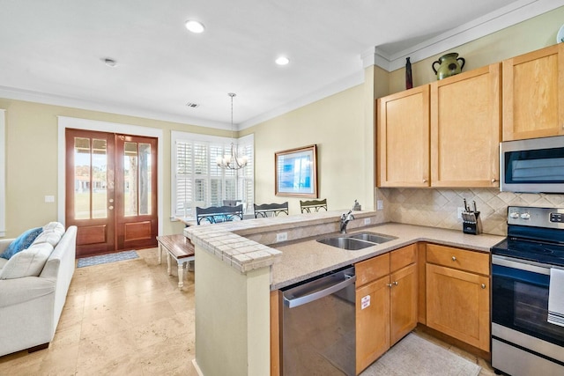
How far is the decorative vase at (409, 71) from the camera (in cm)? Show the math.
Edges: (408, 56), (409, 89)
Physical size ≈ 36.4 cm
Apparent size = √((409 - 408)² + (89 - 56)²) = 33 px
Focal length ≈ 250 px
Depth = focal length · physical size / apparent size = 250 · 36.4 / 33 = 275.8 cm
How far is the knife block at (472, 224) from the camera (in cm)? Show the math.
Edges: (471, 211), (471, 234)
Physical size ≈ 21.7 cm
Apparent size = 234 - 211 = 23 px
Depth = focal length · physical size / apparent size = 250 · 21.7 / 23 = 235.9 cm
